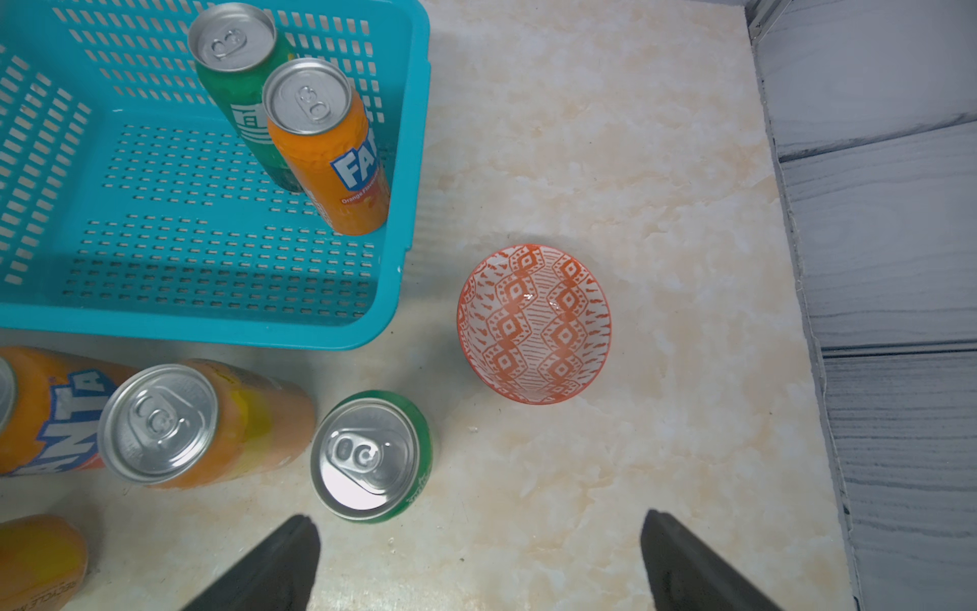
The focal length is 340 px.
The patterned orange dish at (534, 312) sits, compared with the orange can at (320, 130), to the right in the photo.
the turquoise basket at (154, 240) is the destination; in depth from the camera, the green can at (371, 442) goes farther
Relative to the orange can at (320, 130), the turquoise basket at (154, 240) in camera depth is farther.
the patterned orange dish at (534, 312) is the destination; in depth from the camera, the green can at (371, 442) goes farther
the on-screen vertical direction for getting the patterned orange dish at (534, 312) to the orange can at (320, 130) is up
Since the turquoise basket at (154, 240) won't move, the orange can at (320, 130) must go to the left in the image to meet it.
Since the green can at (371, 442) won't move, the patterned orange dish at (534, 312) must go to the left in the image to meet it.
